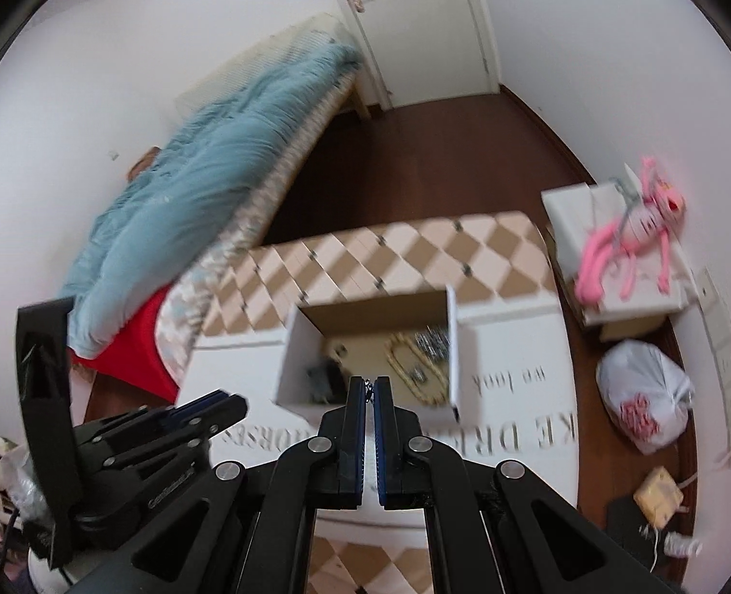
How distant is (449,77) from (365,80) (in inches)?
24.74

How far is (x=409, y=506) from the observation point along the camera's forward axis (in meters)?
0.065

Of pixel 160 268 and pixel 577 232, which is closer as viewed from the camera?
pixel 160 268

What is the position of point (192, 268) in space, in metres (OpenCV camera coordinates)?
(-0.383, -0.066, 0.579)

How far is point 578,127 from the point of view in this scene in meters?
0.824

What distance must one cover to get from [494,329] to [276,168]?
78.0 cm

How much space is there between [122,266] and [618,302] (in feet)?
3.537

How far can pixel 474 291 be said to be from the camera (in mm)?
354

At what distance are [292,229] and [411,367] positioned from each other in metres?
1.208

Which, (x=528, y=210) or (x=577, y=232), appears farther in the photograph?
(x=528, y=210)

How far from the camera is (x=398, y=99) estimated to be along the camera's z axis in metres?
1.930

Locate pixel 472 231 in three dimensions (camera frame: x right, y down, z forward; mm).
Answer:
(157, -97, 410)

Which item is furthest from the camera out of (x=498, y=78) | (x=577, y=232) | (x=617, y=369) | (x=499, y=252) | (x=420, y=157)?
(x=498, y=78)

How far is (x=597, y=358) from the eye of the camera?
608 mm

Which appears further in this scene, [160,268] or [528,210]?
[528,210]

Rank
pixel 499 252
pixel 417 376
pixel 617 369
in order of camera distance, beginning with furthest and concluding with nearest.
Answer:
pixel 617 369 → pixel 499 252 → pixel 417 376

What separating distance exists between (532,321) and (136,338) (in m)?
0.714

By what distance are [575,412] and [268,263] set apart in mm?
526

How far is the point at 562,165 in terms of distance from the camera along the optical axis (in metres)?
1.070

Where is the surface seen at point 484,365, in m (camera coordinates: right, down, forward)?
(0.129, 0.074, 0.298)

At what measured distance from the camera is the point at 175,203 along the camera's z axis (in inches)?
21.46

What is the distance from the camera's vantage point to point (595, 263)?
0.530 meters

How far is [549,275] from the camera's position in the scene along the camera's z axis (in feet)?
1.077
